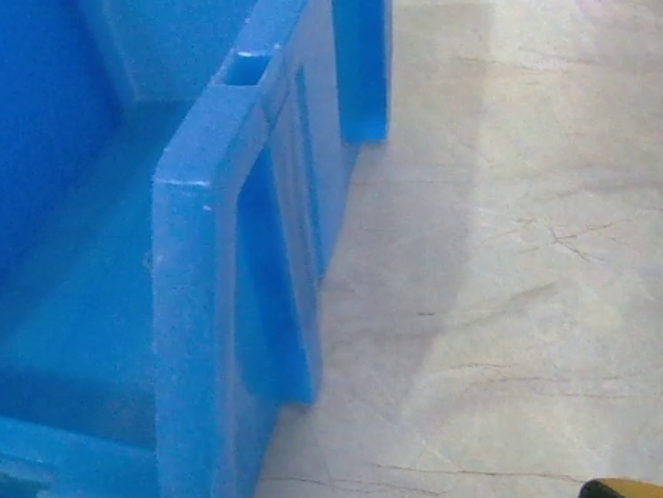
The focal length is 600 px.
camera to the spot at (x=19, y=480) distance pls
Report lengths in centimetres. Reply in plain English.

Looking through the camera, the spot at (x=19, y=480) is about 12.1 centimetres away.

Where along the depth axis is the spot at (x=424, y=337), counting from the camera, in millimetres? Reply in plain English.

The depth of the spot at (x=424, y=337) is 203 millimetres.

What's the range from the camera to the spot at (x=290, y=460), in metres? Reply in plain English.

The estimated depth of the spot at (x=290, y=460) from the camera is 0.174 metres.

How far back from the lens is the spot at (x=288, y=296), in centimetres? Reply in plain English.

Along the camera's viewing axis, the spot at (x=288, y=296) is 14.5 centimetres out.

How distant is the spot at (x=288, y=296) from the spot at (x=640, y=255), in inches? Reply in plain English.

The distance from the spot at (x=640, y=255) to the spot at (x=288, y=296) is 5.5 inches.

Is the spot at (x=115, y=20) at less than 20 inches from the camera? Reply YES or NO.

YES

